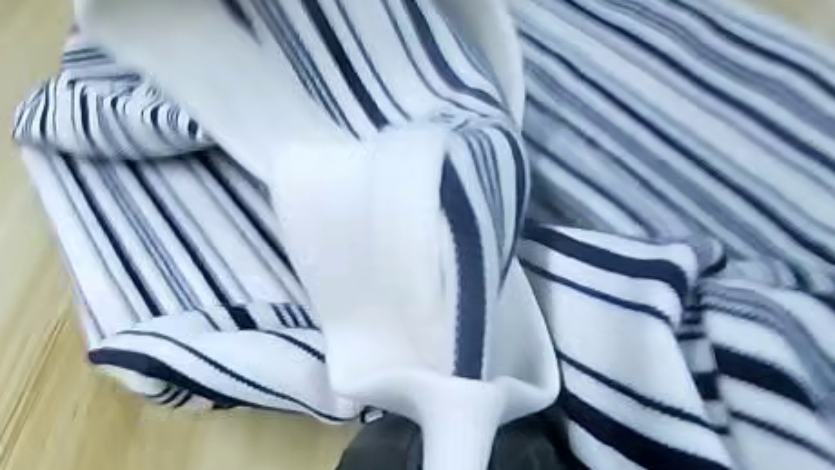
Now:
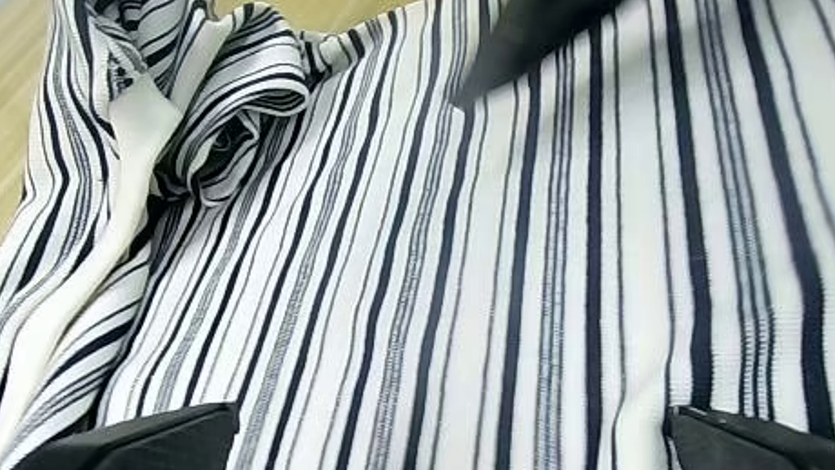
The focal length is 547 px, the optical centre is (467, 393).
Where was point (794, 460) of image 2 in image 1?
on the gripper
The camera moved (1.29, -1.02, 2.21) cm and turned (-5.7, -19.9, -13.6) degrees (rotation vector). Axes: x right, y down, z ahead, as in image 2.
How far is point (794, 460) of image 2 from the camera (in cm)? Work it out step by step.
Same point in image 1: it moves with the camera, so can't triangulate
Depth ≈ 6.7 cm
